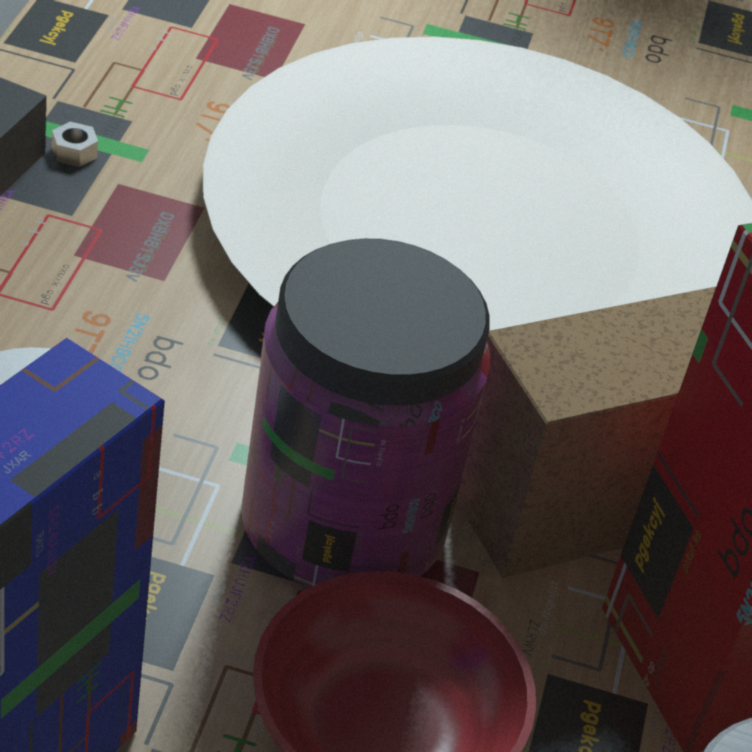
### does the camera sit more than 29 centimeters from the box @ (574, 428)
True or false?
True

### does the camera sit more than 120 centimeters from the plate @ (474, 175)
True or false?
False

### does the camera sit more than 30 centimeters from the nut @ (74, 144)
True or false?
True

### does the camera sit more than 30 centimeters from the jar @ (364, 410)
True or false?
True

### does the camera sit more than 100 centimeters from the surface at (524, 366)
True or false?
False

